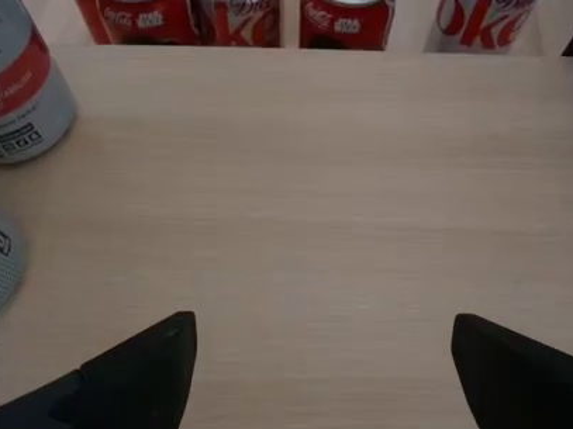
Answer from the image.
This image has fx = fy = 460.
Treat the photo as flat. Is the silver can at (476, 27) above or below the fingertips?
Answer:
above
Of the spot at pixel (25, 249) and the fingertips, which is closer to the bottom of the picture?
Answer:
the fingertips
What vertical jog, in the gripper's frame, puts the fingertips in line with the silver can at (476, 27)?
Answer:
10.0 centimeters up
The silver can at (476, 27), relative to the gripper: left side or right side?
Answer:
right
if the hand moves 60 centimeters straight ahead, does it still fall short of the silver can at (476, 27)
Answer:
nope
